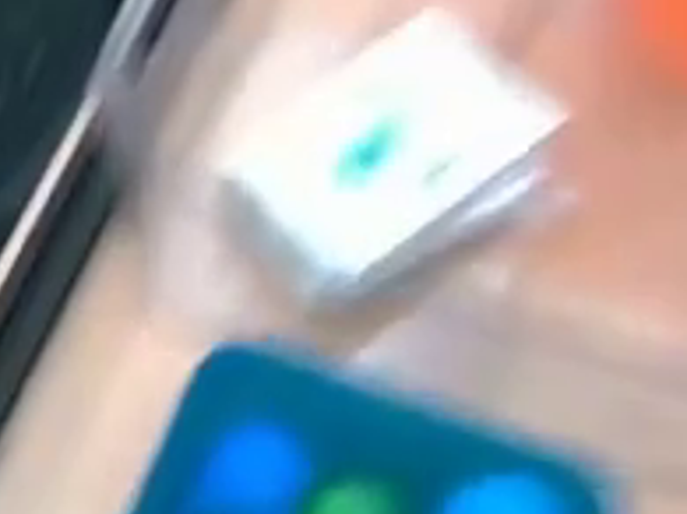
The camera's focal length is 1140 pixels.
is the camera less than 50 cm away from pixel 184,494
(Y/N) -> Y
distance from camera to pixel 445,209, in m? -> I'd say 0.405 m.
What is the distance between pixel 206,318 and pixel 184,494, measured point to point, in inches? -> 3.8 in or so.
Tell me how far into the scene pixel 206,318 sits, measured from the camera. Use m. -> The camera is 0.420 m from pixel 206,318.
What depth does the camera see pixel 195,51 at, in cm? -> That's 48.2 cm.
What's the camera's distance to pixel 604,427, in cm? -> 41.8 cm.
